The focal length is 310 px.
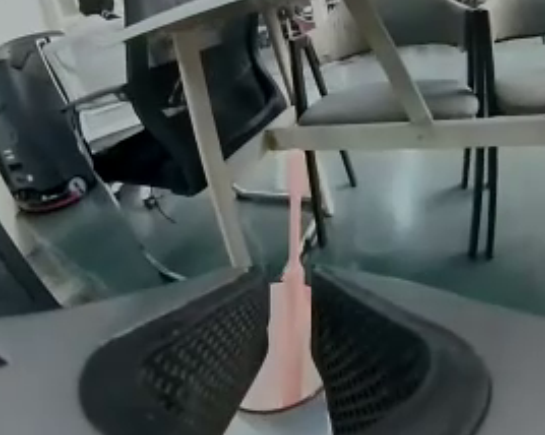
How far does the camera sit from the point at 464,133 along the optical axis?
49.3cm

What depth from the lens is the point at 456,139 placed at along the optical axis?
0.507 meters

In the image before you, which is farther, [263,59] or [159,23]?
[263,59]

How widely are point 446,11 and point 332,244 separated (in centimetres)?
76.9

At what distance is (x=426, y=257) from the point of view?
82.2 centimetres

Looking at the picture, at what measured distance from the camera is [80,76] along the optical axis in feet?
3.935

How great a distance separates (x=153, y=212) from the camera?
4.693 feet

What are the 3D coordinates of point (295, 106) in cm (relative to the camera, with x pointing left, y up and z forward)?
(-6.3, 29.8, 79.0)

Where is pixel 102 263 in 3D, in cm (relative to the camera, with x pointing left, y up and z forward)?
(69.0, -21.5, 122.4)

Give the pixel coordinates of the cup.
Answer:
(283, 383)

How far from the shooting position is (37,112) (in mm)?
1535

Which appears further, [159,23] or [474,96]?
[474,96]

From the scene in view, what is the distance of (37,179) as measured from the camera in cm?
168.8

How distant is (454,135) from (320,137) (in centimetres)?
28.6

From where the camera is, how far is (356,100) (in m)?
0.709

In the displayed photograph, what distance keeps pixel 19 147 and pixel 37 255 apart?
72.3 centimetres

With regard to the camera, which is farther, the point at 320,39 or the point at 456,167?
the point at 456,167

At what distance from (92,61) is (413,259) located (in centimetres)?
153.0

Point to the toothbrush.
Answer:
[297,214]
